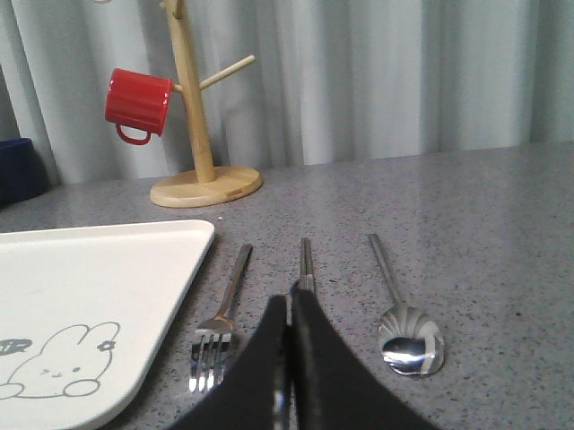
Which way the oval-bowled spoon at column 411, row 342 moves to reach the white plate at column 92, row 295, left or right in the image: left.
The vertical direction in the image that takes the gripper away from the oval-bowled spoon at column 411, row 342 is up.
